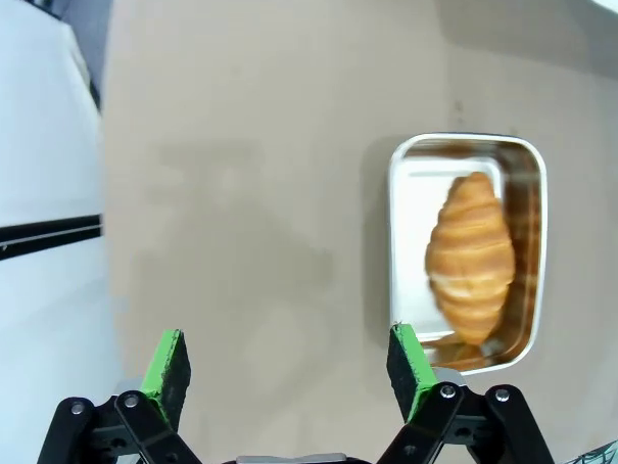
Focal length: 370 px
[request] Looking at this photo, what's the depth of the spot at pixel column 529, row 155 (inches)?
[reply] 9.8 in
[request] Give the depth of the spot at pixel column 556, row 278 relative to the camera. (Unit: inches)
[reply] 12.2 in
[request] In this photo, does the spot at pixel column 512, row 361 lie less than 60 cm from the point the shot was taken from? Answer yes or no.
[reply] yes
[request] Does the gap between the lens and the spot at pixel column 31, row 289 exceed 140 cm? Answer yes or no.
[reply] no
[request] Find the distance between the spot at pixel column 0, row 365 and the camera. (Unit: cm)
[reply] 49.9 cm
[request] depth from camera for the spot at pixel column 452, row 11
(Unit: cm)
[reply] 28.1 cm
